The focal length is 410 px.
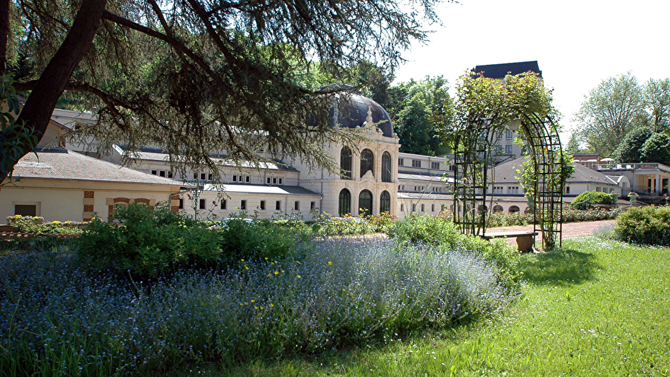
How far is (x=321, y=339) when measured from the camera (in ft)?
15.3

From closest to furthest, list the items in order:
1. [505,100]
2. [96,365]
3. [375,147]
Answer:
[96,365] → [505,100] → [375,147]

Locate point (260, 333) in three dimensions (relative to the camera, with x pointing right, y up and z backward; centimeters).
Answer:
(-83, -160, -449)

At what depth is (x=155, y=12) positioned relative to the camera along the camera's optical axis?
10.3m

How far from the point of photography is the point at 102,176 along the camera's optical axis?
19.0m

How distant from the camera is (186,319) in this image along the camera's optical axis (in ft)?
14.7

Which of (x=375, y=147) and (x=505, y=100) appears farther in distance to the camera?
(x=375, y=147)

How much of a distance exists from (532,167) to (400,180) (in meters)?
31.8

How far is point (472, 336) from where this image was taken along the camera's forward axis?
5230 millimetres

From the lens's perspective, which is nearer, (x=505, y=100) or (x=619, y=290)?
(x=619, y=290)

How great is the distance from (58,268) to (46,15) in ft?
20.5

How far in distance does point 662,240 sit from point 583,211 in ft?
58.4

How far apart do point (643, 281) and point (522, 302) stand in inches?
132

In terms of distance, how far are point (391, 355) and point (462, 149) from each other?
31.5ft

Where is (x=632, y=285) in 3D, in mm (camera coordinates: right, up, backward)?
(5709, -1855, -7801)

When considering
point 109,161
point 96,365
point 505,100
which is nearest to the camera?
point 96,365

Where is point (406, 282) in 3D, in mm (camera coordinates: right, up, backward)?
(1085, -1429, -6172)

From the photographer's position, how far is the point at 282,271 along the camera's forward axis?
19.4ft

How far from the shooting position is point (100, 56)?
1046cm

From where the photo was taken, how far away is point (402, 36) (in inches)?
341

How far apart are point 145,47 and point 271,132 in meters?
5.02

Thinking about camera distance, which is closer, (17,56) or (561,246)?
(17,56)

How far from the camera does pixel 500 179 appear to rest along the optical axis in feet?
168
